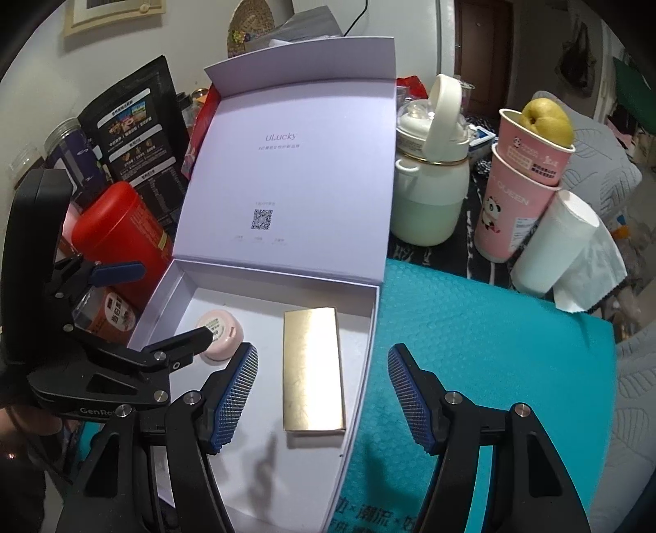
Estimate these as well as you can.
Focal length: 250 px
If a strip of tape covers one side edge of the picture far enough to hide the white kettle but not the round pink compact, which edge is it on: right or left?

Right

Suppose the lens faces south horizontally: is the white kettle more to the west or east of the image centre?

West

If the round pink compact slid sideways at a constant speed, which way, left or right, would get it out of the photo sooner?

Left

